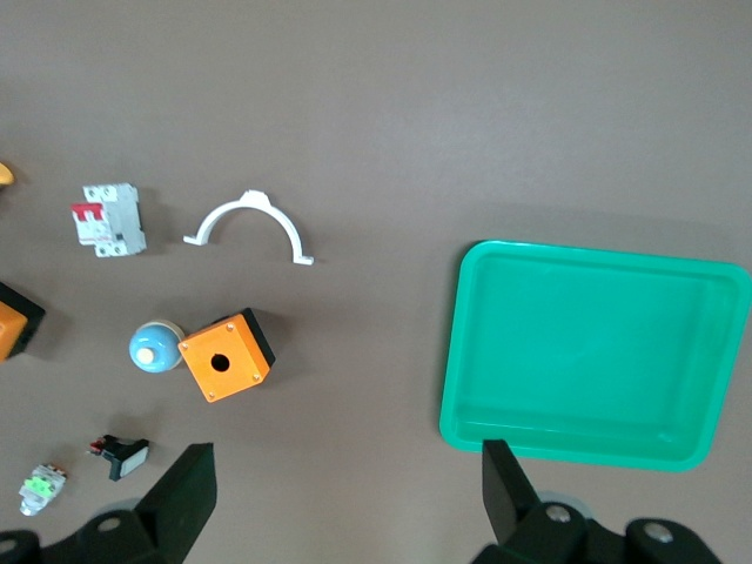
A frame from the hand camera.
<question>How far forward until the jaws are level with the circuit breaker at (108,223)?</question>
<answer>Roughly 330 millimeters.</answer>
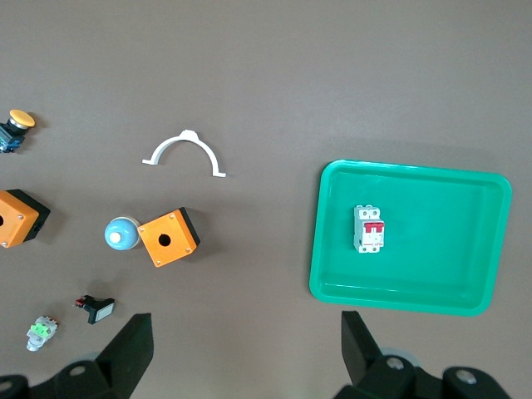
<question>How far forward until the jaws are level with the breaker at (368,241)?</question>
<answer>Roughly 366 millimeters.</answer>
